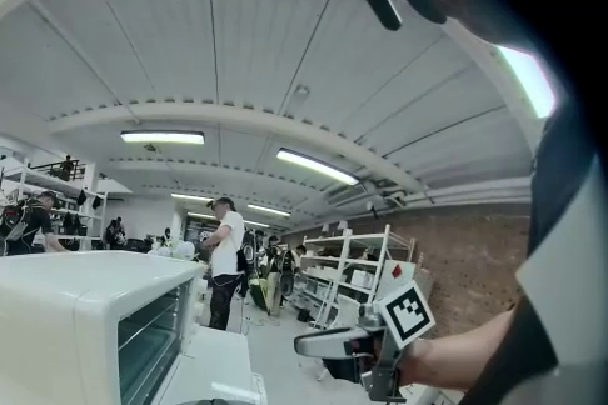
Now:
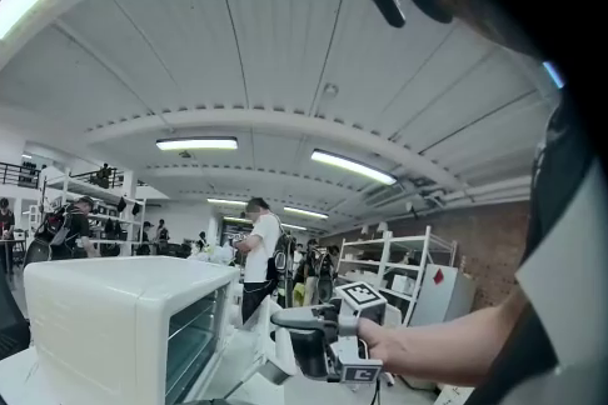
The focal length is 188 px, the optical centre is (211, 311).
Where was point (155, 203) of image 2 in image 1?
[117, 197]
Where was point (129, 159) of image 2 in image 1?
[92, 151]
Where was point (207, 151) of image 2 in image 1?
[172, 145]
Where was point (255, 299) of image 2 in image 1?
[226, 293]
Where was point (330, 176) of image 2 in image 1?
[295, 176]
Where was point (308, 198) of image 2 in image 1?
[271, 196]
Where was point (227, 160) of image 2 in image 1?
[192, 155]
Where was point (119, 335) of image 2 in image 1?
[59, 344]
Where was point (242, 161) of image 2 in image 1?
[207, 157]
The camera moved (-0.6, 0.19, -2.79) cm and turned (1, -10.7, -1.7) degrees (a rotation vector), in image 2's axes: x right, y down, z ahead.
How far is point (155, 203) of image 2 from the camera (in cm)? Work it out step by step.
In image 1: (117, 197)
Lens distortion: too large to triangulate
Depth ~ 460.7 cm
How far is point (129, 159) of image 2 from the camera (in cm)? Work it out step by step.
In image 1: (92, 151)
Lens distortion: too large to triangulate
Depth ~ 311.7 cm
